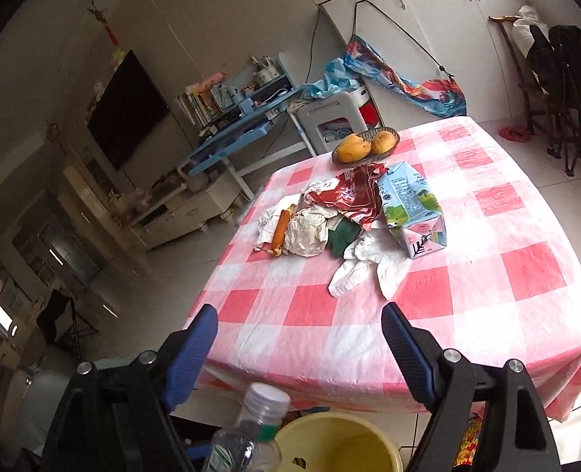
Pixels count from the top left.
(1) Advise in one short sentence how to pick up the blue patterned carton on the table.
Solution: Grip it gently by its opposite sides so that it isn't crushed.
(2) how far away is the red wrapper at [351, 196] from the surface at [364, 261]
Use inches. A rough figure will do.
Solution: 4
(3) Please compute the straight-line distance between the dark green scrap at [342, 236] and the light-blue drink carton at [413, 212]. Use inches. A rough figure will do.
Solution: 3
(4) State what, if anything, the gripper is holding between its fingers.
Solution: The gripper isn't holding anything between its fingers.
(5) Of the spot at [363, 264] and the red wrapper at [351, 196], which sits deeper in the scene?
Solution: red wrapper
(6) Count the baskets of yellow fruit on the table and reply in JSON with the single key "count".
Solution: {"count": 1}
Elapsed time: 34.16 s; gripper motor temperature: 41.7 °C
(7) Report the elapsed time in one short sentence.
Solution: The elapsed time is 34.16 s.
